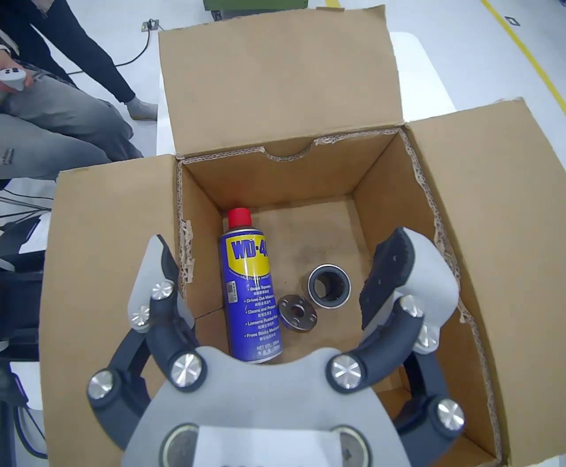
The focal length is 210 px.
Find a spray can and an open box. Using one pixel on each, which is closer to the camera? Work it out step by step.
Spray can: pixel (249, 288), depth ≈ 25.4 cm
Open box: pixel (283, 80), depth ≈ 19.9 cm
Depths: 19.9 < 25.4
Answer: open box
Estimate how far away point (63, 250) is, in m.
0.175
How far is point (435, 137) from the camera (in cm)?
19.1
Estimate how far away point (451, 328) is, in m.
0.176
